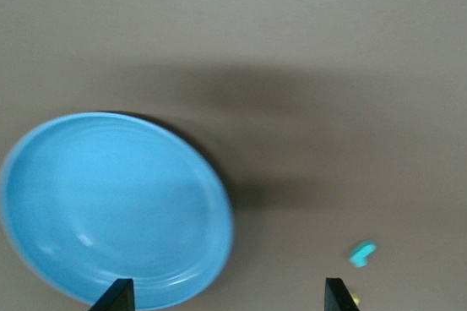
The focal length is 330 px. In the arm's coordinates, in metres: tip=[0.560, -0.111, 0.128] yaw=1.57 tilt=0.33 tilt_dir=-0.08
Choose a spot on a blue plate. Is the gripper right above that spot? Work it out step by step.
Blue plate: pixel (106, 198)
Where the gripper would land: (242, 170)
Error right in the picture ≈ -0.125 m
Error up in the picture ≈ -0.025 m
Picture right, in the arm's axes = (cos(yaw), sin(yaw)) = (cos(1.57), sin(1.57)) = (0.001, 1.000)
Picture up, in the arm's axes = (-sin(yaw), cos(yaw)) = (-1.000, 0.001)
Move = error right × picture right + error up × picture up = -0.125 × (0.001, 1.000) + (-0.025) × (-1.000, 0.001) = (0.025, -0.125) m
New position = tip + move = (0.560, -0.111) + (0.025, -0.125) = (0.585, -0.236) m
Distance to move = √(0.025² + (-0.125)²) = 0.127 m
Lined up (within 0.02 m)? 0.127 ≥ 0.02, so no
